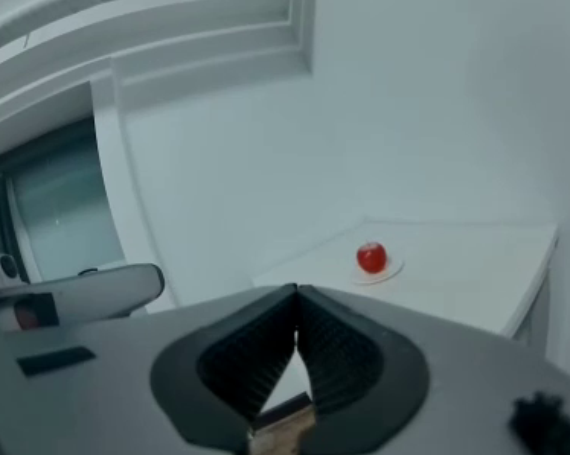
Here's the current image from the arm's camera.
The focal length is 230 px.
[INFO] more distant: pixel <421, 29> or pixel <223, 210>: pixel <223, 210>
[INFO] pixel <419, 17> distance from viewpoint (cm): 38.8
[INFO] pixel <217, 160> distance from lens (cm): 91.2
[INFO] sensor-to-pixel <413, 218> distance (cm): 80.5
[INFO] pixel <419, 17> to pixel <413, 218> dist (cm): 68.2
